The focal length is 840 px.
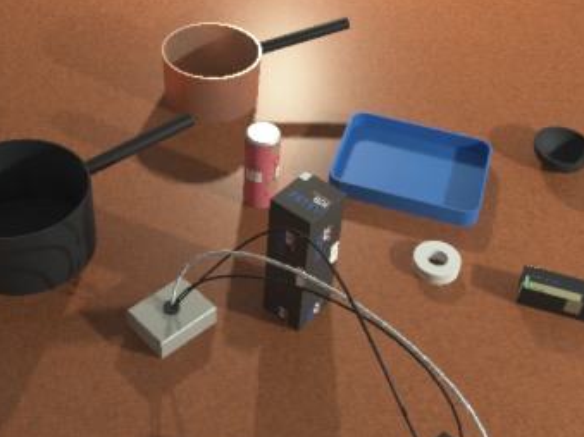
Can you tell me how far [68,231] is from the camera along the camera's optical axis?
1126mm

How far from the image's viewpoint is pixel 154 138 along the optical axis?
1.22 metres

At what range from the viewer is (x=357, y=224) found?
4.274ft

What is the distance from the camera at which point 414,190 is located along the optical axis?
4.471ft

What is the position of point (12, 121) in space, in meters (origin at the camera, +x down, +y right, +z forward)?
(-0.164, -0.468, 1.424)

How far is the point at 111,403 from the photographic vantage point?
1.05 metres

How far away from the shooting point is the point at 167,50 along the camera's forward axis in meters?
1.47

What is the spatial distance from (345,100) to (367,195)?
0.27 meters

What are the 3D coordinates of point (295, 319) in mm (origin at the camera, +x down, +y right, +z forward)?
(135, 5, 1135)

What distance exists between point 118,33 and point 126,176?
0.41m

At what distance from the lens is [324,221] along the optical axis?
1.03 meters

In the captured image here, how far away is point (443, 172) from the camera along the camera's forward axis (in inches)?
55.04
